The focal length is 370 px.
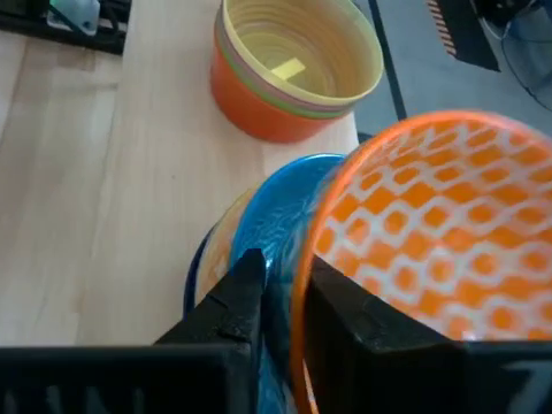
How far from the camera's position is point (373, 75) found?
10.11 inches

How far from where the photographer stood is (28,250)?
0.313 metres

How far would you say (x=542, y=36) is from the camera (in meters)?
2.708

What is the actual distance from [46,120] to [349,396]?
40.4 cm

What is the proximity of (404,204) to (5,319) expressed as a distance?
0.318m

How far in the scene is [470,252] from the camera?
153 millimetres

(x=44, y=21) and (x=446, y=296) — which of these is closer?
(x=446, y=296)

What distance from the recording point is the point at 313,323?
8.7cm

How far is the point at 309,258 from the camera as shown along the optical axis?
8.8 cm

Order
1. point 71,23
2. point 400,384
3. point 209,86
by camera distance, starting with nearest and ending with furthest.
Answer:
1. point 400,384
2. point 209,86
3. point 71,23

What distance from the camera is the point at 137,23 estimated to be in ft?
0.907

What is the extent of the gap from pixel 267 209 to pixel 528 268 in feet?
0.331

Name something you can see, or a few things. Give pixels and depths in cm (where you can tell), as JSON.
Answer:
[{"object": "light blue bowl", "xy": [288, 213]}, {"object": "top bowl", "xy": [459, 230], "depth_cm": 15.1}]

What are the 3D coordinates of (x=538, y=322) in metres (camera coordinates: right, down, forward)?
(0.097, 0.043, 0.144)

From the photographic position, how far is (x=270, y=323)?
0.296ft

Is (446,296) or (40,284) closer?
(446,296)

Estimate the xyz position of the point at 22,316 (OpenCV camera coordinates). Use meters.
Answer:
(-0.209, 0.091, 0.294)

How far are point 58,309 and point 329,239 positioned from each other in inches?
10.78
